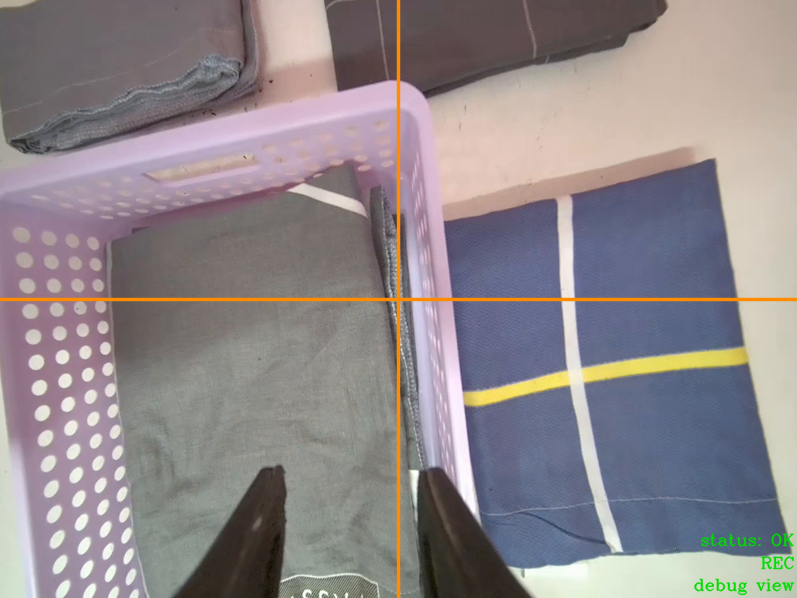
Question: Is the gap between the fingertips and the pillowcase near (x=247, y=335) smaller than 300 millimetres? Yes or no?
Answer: yes

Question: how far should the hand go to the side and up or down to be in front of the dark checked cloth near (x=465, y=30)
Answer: 64 millimetres to the right / 133 millimetres up

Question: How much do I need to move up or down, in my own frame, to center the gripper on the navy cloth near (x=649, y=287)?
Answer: 3 millimetres up

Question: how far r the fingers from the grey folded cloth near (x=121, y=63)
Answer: 313 millimetres

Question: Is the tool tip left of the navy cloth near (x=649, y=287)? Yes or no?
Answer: yes

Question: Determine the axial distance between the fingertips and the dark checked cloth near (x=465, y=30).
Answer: 201 millimetres

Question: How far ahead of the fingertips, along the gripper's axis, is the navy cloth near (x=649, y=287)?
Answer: 119 millimetres

